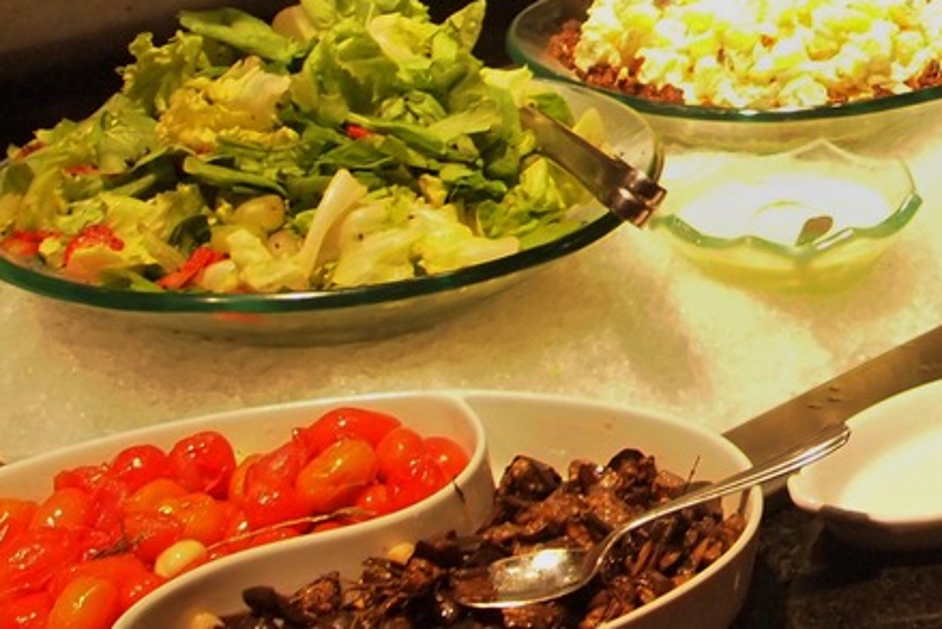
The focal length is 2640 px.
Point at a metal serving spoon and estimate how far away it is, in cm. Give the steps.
Pixel: (586, 561)
Opposite edges: (466, 604), (848, 432)
Size in pixels = √((848 − 466)² + (604 − 432)²) = 419 px
Actual size ≈ 19.9 cm
Depth = focal length × actual size ÷ size in pixels = 2640 × 19.9 ÷ 419 = 125.4 cm
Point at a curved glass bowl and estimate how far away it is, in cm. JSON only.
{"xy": [801, 119], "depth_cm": 172.0}
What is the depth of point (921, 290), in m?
1.600
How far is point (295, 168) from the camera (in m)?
1.577
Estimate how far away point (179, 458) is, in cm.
131.3
